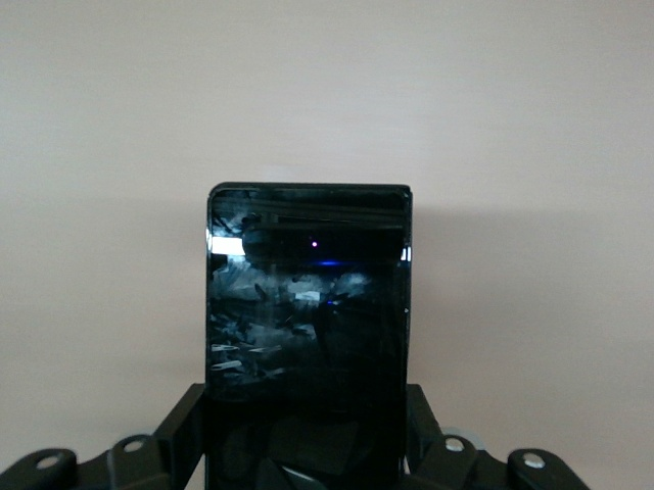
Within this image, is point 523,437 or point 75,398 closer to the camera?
point 523,437

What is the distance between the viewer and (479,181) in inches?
9.07

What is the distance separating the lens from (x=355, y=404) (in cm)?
13.0

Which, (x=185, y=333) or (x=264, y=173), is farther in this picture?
(x=185, y=333)

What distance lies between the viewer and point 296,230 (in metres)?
0.129

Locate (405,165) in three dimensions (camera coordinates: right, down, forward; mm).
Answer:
(44, -49, 232)

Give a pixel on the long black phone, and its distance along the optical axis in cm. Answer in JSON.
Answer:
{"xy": [309, 327], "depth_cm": 13.0}

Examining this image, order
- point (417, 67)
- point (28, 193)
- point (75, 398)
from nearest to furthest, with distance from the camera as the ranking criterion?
point (417, 67) → point (28, 193) → point (75, 398)

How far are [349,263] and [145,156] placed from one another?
177 mm

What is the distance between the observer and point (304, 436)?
5.13 inches

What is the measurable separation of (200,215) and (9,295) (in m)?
0.150

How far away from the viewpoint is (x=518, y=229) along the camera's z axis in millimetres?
234

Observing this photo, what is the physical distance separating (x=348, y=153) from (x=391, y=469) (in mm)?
166

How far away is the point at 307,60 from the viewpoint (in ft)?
0.737

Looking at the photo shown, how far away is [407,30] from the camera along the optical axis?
8.55 inches

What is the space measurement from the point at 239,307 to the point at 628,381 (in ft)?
0.833

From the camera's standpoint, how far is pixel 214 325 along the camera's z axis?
13.1 cm

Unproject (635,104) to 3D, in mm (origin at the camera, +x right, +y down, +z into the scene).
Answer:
(167, -80, 216)
